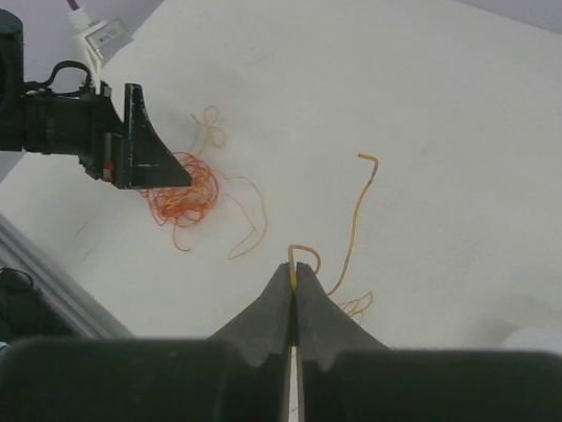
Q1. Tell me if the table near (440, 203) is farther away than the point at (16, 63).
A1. yes

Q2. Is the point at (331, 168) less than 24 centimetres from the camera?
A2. no

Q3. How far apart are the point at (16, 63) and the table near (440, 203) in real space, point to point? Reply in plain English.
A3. 48.0 centimetres or so.

